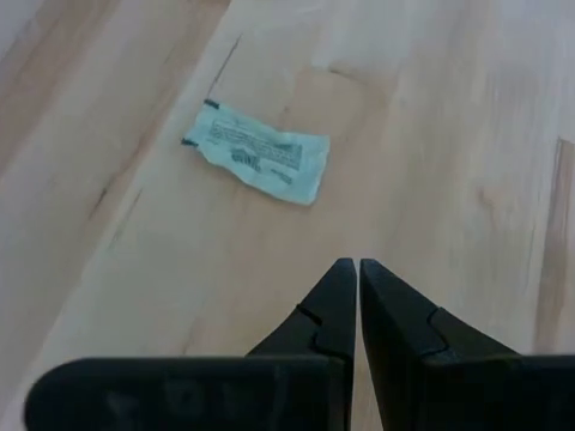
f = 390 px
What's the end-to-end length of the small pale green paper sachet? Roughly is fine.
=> From one end to the other, the small pale green paper sachet is roughly 2 inches.
